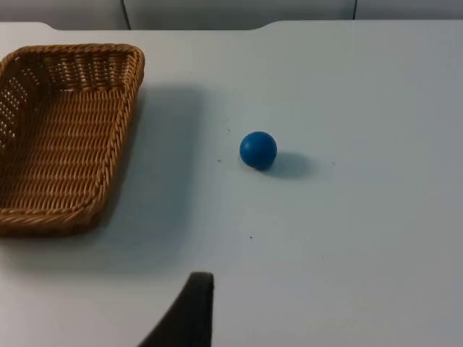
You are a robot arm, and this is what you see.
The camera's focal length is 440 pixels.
Find the true width of the ball. Give it in cm.
Answer: 4.4 cm
In this picture, how far from the camera is the basket in cm?
Answer: 44.7 cm
